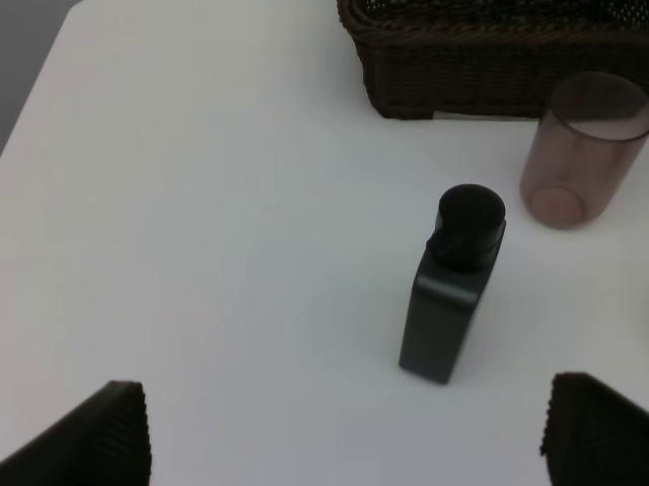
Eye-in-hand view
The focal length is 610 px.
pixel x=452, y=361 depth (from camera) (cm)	34.8
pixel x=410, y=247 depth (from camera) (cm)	44.0
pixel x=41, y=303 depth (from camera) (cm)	41.2
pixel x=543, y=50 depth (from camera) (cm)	43.7
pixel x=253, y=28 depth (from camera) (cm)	57.9
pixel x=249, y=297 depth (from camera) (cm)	41.6
